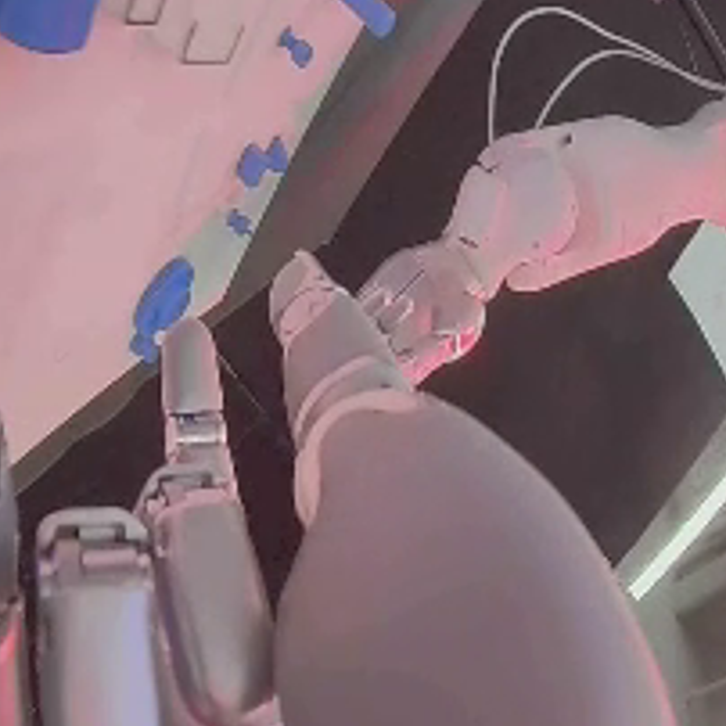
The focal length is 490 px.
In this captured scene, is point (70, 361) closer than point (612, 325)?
Yes

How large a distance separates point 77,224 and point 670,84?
2.613 feet

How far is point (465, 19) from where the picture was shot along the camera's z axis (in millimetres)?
635

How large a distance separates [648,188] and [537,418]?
71.5 cm

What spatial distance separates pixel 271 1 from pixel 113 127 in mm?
100

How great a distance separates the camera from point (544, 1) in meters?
0.633

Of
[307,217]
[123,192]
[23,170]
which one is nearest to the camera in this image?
[23,170]

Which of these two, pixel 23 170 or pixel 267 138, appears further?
pixel 267 138

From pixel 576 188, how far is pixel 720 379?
0.961 m

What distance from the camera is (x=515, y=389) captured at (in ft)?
3.551

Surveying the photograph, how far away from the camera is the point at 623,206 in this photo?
42.0 centimetres

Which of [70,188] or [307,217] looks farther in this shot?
[307,217]

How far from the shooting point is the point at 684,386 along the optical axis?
3.461 ft

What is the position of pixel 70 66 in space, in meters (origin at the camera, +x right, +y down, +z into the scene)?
(-0.107, -0.096, 0.154)

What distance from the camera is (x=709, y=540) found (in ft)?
7.594

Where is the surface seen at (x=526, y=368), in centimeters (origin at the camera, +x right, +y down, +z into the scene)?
(37.0, 0.3, 107.5)

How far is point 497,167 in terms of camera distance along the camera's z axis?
396 millimetres

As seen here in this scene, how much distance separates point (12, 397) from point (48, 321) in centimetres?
4.8

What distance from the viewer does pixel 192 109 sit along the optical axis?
0.244m

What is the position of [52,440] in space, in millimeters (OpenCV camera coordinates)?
(-256, 44, 344)

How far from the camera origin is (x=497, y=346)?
1.074 m

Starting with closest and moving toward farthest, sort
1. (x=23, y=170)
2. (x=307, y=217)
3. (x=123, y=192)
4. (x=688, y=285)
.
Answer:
(x=23, y=170), (x=123, y=192), (x=307, y=217), (x=688, y=285)

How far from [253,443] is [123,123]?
2.922ft
